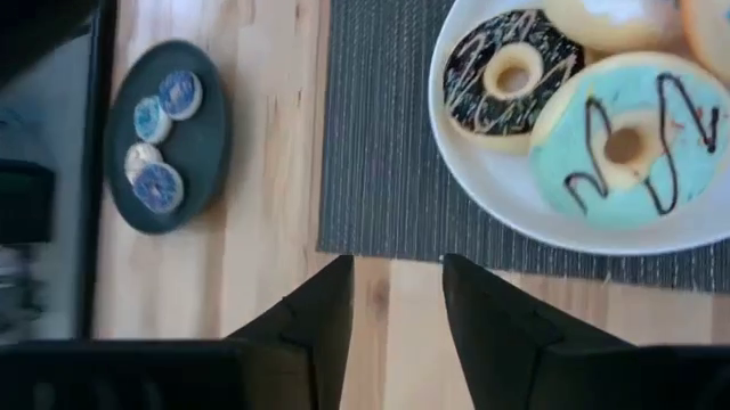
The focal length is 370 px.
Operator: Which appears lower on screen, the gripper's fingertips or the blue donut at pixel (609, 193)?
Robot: the gripper's fingertips
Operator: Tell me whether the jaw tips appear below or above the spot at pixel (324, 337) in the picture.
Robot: above
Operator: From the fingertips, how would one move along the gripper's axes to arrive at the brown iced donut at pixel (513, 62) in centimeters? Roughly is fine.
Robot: 7 centimeters right, 6 centimeters up, 12 centimeters forward
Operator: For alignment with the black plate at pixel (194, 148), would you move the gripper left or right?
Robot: left
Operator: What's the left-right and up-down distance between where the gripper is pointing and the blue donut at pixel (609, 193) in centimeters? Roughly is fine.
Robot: 10 centimeters right, 1 centimeter up
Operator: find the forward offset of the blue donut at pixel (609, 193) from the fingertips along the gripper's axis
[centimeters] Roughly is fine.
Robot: 7 centimeters
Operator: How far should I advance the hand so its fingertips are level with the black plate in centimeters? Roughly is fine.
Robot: 27 centimeters
